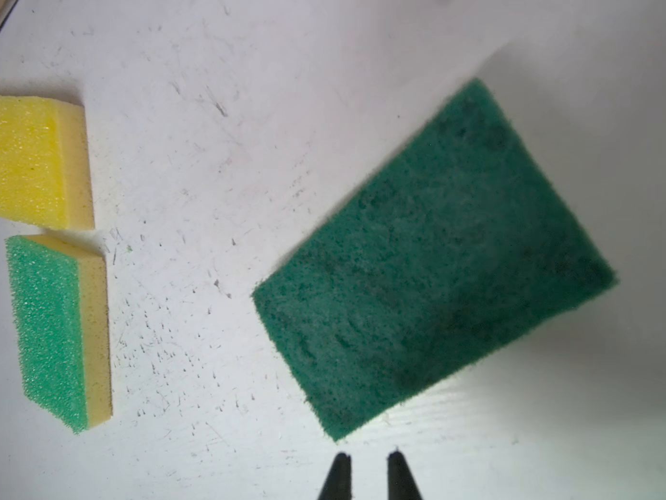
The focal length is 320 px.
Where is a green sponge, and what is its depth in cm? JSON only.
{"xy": [455, 253], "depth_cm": 10.3}
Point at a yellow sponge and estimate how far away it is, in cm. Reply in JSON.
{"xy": [17, 139], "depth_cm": 18.5}
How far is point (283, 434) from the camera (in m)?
0.173
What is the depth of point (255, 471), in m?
0.187
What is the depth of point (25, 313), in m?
0.218
